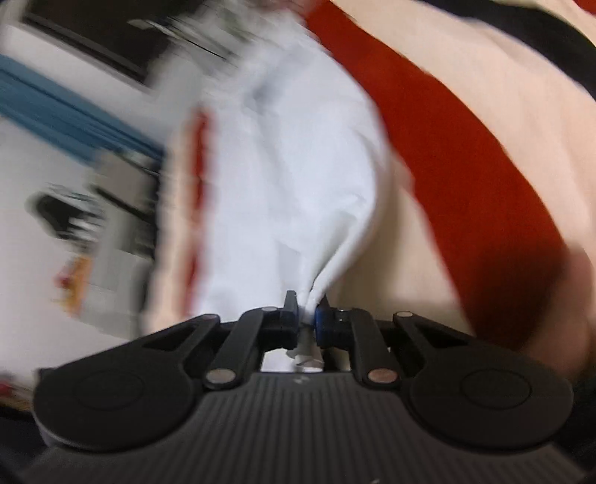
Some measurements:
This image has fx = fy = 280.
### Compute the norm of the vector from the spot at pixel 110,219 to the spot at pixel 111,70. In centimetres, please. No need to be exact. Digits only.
103

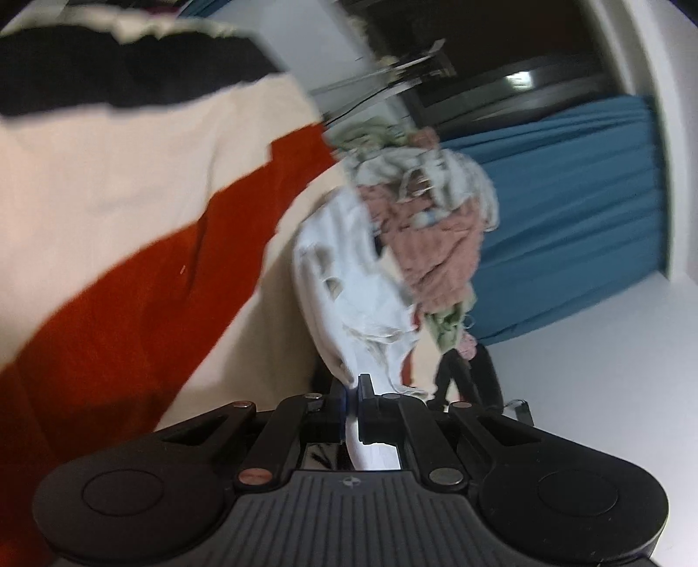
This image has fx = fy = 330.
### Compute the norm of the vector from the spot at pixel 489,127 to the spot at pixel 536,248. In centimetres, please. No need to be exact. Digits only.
76

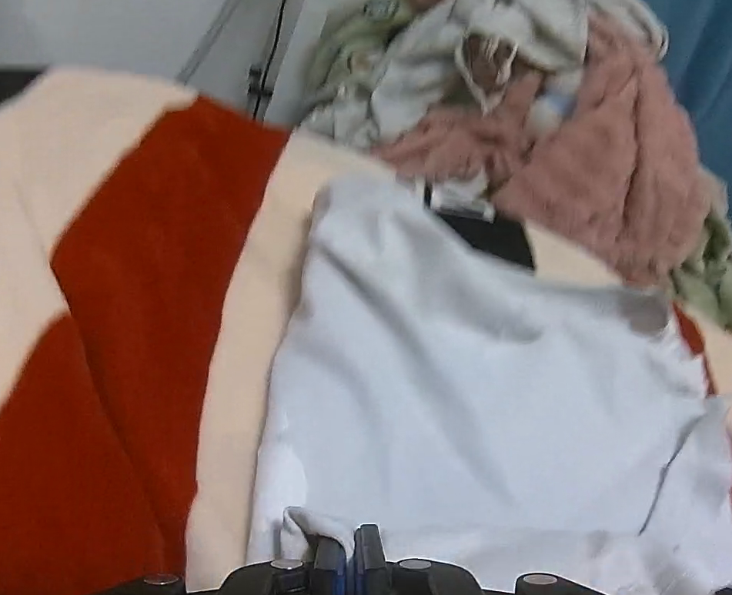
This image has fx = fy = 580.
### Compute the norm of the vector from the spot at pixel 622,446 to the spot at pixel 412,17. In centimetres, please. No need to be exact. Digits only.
101

